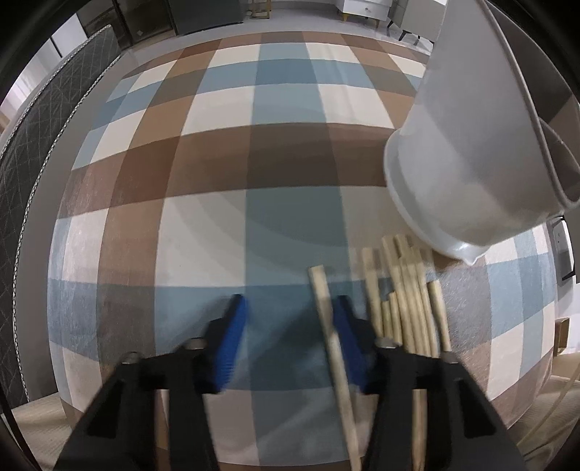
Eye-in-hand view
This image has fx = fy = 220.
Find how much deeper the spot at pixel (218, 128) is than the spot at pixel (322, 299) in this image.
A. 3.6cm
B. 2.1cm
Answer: A
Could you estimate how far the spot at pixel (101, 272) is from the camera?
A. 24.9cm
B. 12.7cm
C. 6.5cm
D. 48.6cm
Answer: B
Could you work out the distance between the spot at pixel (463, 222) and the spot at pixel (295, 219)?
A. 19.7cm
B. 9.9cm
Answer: B
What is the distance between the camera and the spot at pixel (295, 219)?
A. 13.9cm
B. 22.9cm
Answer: A
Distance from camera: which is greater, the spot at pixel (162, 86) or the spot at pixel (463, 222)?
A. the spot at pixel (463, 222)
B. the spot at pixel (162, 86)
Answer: B
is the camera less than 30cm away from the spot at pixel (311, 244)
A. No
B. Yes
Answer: B
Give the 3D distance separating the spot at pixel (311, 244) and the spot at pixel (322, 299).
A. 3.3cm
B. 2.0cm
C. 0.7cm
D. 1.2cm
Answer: A
